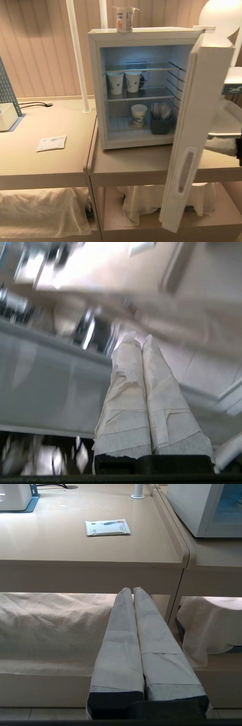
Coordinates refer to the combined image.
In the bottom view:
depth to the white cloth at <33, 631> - 84 centimeters
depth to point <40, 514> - 72 centimeters
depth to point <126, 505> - 82 centimeters
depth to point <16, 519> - 68 centimeters
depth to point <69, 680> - 91 centimeters
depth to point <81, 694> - 101 centimeters
